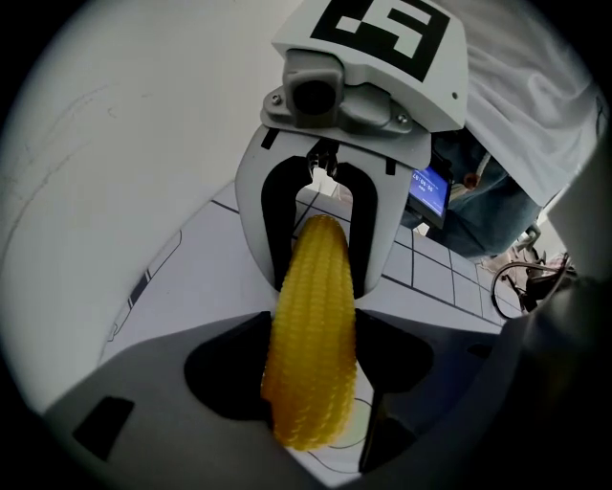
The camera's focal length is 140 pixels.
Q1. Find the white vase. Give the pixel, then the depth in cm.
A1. can't see any white vase

Q2. Tell me the distance between the camera and the spot at pixel (371, 301). In cm, please.
A2. 11.4 cm

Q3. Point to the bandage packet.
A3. not in view

Q4. What's the length of the vector from the spot at pixel (281, 134) to the spot at pixel (297, 220) (cm)?
A4. 8.9 cm

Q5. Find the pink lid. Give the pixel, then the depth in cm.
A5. not in this picture

Q6. Locate the yellow corn cob and estimate the distance from the camera (cm).
A6. (311, 336), 6.2 cm

